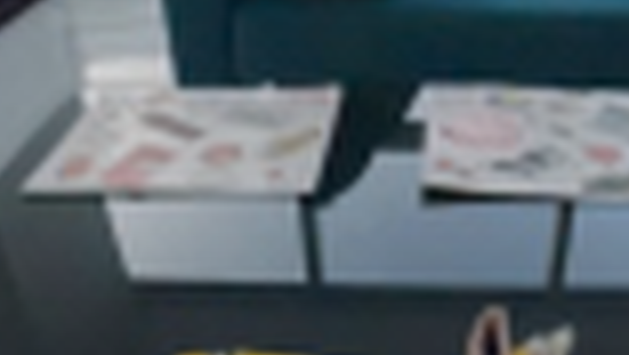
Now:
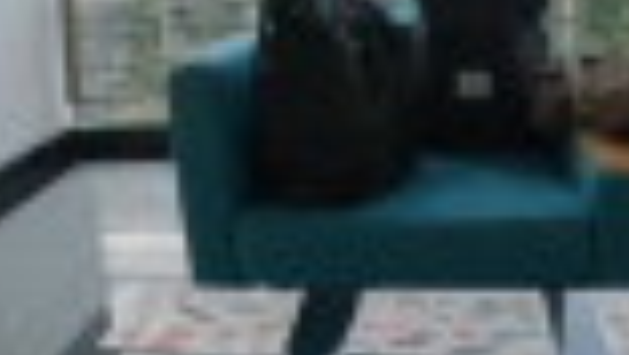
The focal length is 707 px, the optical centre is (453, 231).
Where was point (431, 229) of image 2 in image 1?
[494, 22]
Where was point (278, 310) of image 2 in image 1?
[300, 118]
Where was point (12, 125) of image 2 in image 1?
out of view
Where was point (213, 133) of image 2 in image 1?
out of view
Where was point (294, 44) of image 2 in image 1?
out of view
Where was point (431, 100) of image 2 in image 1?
out of view
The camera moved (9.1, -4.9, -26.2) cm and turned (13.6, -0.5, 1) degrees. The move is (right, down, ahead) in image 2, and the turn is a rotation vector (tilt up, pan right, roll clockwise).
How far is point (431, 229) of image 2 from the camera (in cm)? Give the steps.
In image 1: (494, 22)
Lens distortion: too large to triangulate
Depth ≈ 113.7 cm
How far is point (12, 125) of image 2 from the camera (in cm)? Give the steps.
In image 1: out of view, so can't triangulate
Depth ≈ 255.9 cm
